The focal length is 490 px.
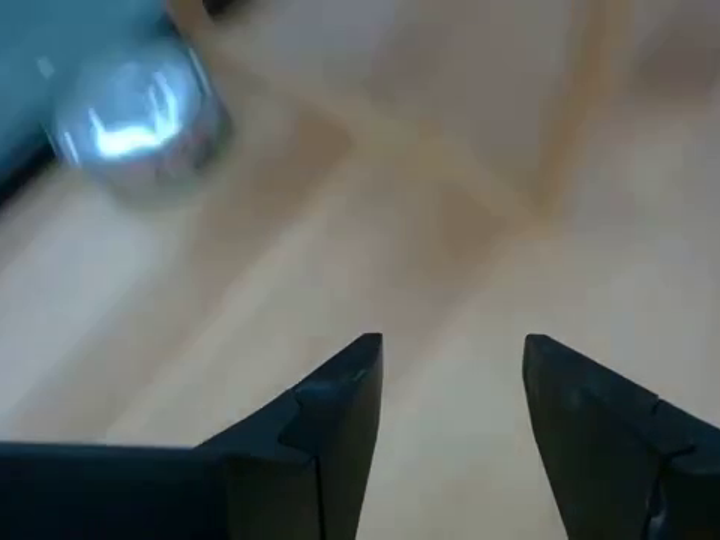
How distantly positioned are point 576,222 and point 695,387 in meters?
0.083

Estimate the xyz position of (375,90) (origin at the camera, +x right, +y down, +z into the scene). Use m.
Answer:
(0.009, -0.099, 0.268)

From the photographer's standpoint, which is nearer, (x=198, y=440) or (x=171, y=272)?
(x=198, y=440)

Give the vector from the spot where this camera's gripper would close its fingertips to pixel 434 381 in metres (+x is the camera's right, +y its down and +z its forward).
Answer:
(0.011, 0.025, 0.087)

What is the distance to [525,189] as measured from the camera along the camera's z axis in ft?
0.738

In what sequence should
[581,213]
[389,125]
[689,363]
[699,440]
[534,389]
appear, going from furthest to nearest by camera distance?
[389,125] → [581,213] → [689,363] → [534,389] → [699,440]

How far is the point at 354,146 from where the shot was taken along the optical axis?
0.253 meters

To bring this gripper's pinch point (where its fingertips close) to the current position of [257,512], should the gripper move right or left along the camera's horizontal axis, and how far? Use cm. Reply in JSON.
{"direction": "left", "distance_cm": 2.8}

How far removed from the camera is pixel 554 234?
213 mm

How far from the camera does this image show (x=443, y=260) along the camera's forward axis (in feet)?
0.712

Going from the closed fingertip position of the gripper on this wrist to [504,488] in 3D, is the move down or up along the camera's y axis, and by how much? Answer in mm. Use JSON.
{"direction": "down", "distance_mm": 60}

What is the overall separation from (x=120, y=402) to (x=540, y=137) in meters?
0.229

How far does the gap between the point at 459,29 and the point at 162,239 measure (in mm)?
201

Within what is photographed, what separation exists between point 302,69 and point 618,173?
18.1 centimetres

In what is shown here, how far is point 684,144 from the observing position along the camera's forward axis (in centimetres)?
22.1

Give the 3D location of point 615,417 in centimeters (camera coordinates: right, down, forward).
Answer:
(3.6, 2.1, 6.5)

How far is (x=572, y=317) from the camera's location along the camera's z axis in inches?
7.71

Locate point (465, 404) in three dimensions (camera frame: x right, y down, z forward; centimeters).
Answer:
(4.2, 5.3, 18.9)

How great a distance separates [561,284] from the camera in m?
0.203

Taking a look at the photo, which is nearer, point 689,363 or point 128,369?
point 689,363

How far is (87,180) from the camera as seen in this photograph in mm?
272

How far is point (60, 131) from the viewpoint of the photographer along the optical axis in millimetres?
246

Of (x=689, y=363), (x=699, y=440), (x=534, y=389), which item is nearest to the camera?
(x=699, y=440)

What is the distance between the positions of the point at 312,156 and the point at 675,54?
0.200 metres

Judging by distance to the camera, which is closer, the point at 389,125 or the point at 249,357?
the point at 249,357

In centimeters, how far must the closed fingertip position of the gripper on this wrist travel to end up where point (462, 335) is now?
9.6
